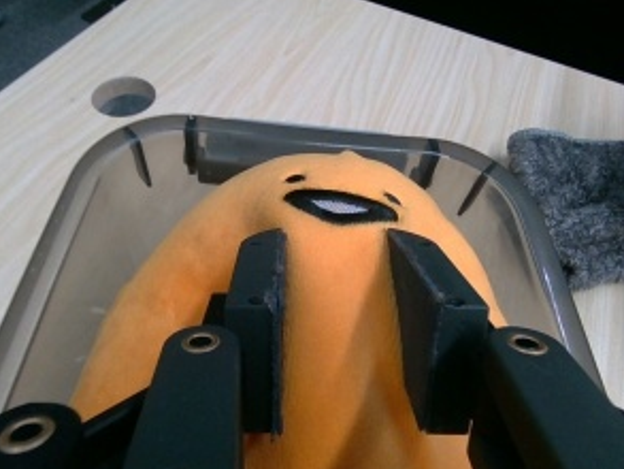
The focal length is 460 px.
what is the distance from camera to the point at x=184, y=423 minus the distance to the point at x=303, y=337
Roughly -0.038 meters
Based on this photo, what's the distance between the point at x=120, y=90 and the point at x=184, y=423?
Roughly 0.374 meters
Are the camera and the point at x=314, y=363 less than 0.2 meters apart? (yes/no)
Yes
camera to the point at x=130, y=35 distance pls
Roughly 0.413 meters
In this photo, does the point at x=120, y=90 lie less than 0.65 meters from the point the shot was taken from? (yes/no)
Yes
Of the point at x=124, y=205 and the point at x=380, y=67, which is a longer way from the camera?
The point at x=380, y=67
